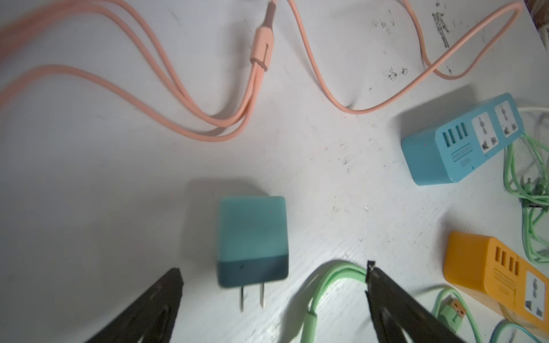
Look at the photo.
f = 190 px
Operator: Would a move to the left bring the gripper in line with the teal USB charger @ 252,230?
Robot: Yep.
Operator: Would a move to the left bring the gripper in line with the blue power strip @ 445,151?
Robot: Nope.
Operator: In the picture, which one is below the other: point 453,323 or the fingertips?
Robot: In the picture, point 453,323 is below the fingertips.
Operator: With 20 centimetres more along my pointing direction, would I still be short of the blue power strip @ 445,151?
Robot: Nope.
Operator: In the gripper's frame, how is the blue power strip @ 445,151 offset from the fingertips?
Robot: The gripper should go 153 millimetres right, 22 millimetres up and 96 millimetres forward.
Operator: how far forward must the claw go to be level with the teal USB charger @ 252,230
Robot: Roughly 22 millimetres ahead of the tips.
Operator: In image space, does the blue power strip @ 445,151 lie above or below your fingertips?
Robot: In the 2D image, the blue power strip @ 445,151 is above the fingertips.
